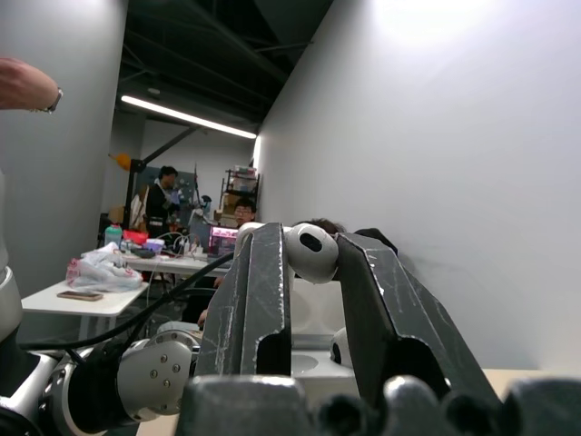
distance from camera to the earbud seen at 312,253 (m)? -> 0.093
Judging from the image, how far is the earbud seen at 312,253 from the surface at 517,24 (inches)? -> 46.2
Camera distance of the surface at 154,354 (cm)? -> 24.6
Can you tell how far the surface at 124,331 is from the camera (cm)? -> 27.2
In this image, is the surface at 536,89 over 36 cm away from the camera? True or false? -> true
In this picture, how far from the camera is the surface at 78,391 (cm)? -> 24.9
